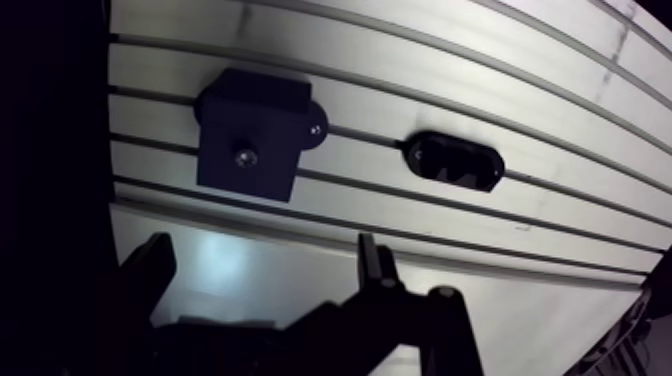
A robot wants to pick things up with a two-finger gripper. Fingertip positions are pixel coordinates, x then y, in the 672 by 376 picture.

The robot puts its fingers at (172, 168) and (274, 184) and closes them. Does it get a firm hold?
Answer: No

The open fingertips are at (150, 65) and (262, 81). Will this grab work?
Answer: No

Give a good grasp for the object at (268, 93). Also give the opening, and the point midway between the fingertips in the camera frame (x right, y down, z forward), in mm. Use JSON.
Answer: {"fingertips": [[197, 127], [310, 150]], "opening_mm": 90, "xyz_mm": [-60, -46, 286]}

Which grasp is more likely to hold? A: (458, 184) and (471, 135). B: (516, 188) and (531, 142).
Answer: A

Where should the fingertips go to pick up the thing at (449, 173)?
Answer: [[456, 191], [471, 126]]

